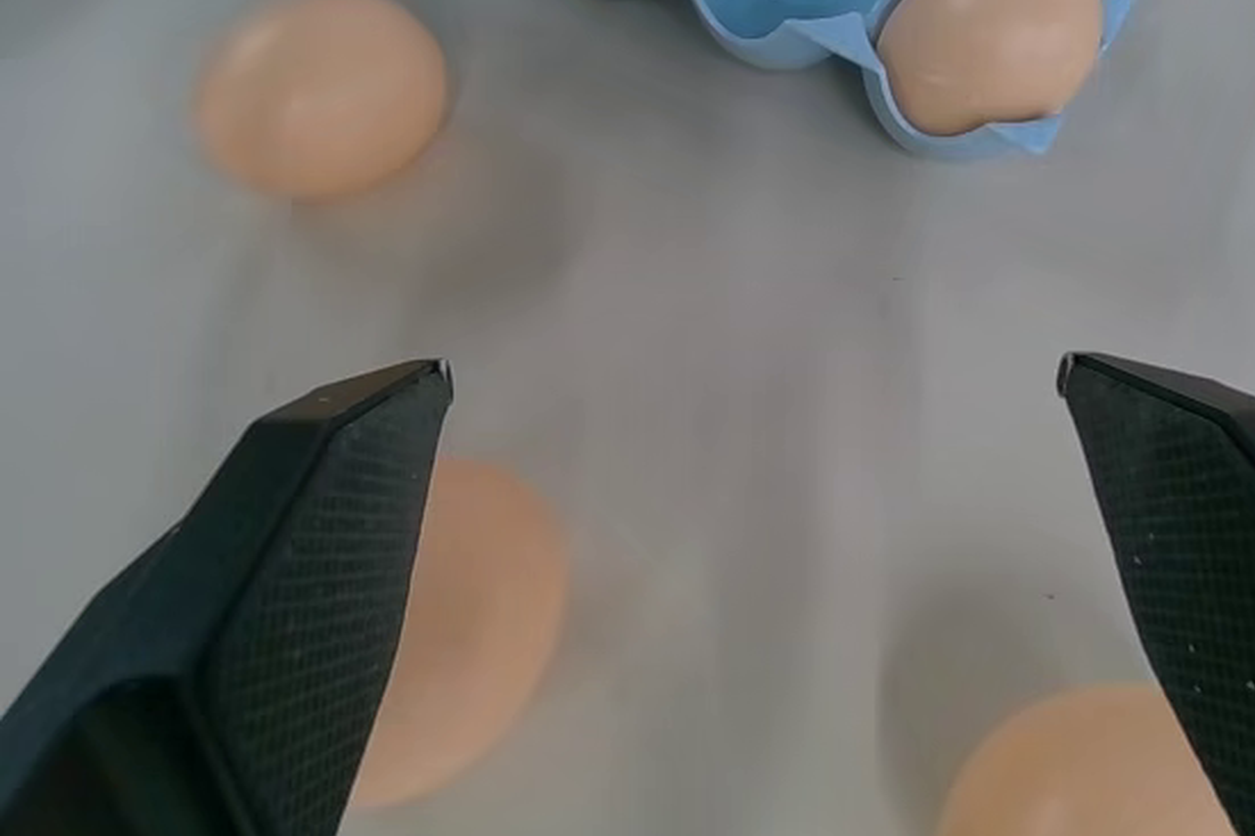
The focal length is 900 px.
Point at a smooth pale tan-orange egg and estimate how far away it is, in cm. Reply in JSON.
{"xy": [322, 92], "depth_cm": 17.6}
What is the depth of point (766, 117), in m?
0.209
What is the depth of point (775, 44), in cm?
20.9
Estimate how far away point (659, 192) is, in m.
0.200
